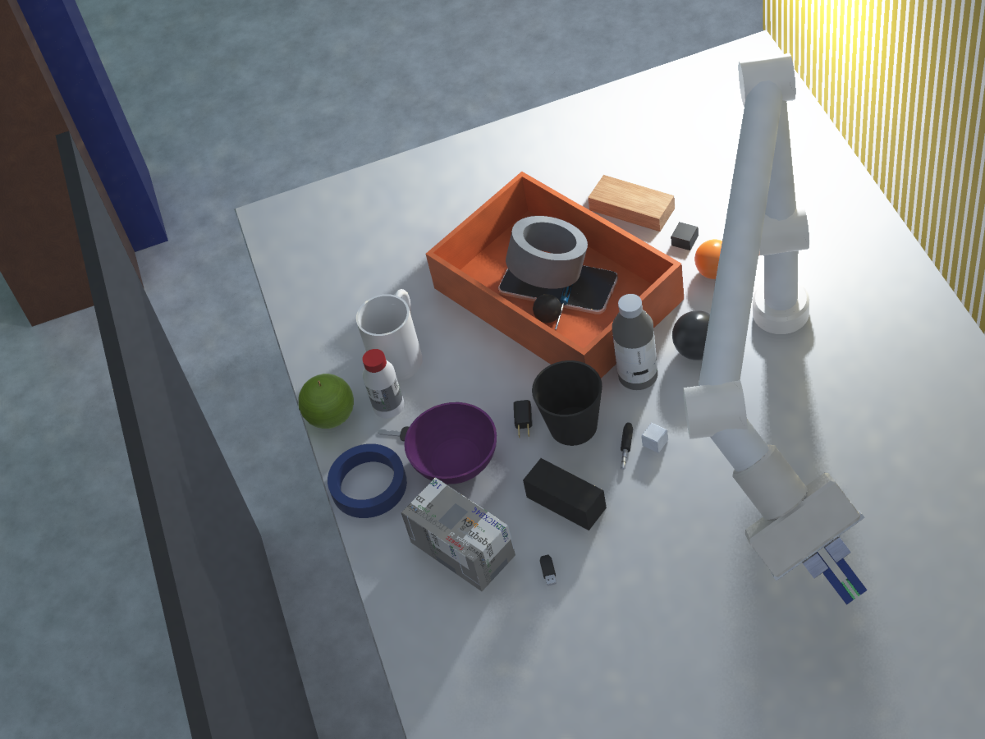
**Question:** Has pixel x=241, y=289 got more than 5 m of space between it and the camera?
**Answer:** no

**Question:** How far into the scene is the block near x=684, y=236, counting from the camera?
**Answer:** about 2.27 m

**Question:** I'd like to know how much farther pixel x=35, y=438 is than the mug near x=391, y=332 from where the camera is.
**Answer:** about 1.22 m

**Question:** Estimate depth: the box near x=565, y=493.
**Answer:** about 2.00 m

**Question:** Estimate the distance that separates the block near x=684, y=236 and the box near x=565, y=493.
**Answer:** about 0.47 m

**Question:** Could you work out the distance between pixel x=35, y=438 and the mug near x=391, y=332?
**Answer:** about 1.48 m

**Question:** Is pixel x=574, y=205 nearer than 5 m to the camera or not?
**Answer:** yes

